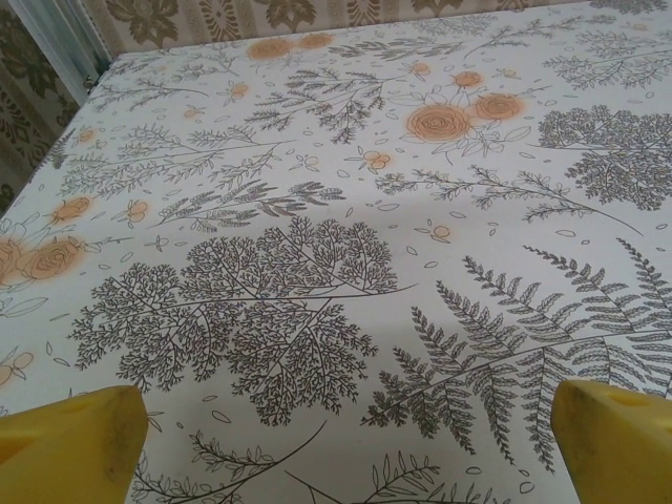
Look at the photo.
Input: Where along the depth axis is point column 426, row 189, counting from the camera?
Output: 226 mm.
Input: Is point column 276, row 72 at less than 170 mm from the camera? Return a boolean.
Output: False
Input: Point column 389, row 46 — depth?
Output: 335 mm.
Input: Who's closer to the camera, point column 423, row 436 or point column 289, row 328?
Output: Point column 423, row 436.
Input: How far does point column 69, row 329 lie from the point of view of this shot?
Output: 194 mm.
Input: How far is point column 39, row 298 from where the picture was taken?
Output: 208 mm.
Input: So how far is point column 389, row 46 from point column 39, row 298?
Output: 302 mm.
